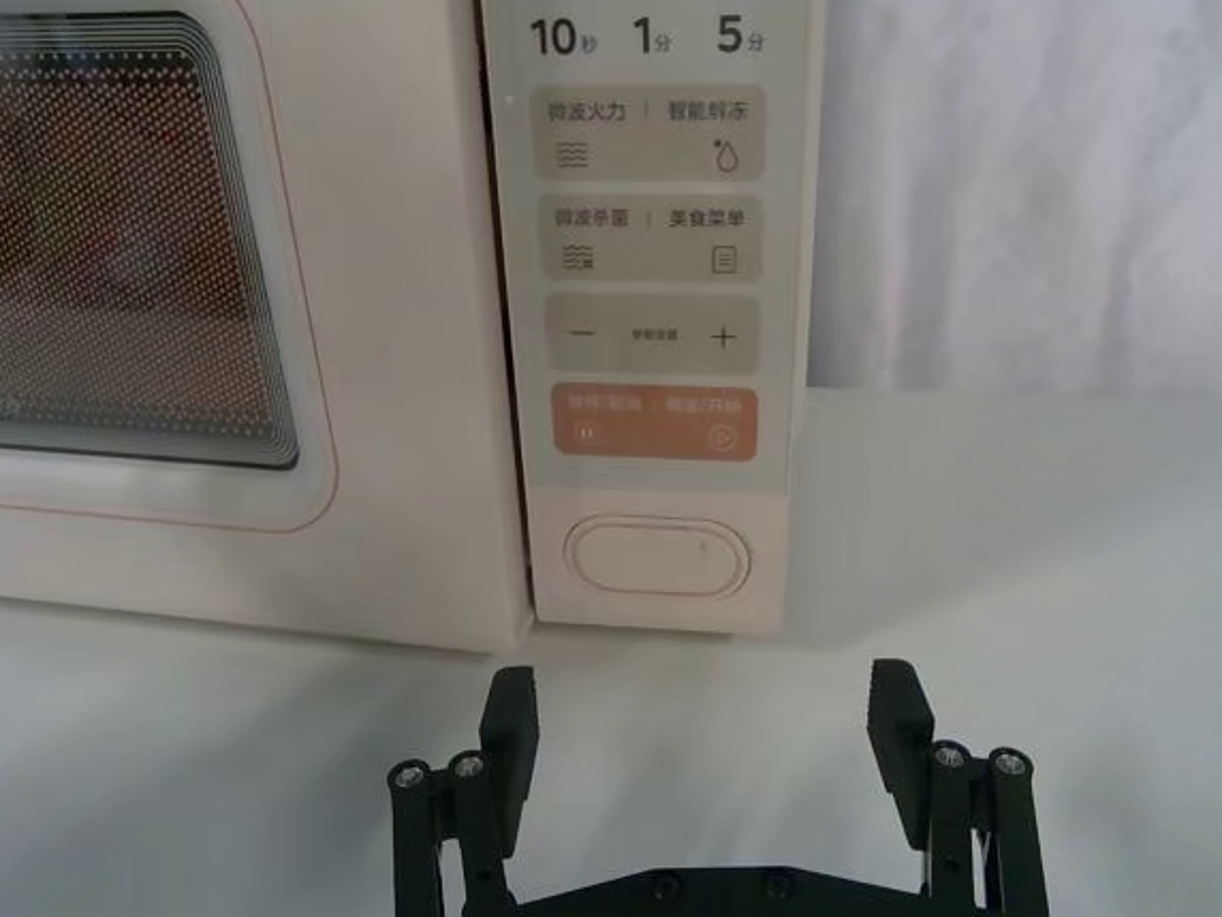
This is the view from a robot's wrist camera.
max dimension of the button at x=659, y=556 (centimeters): 5.7
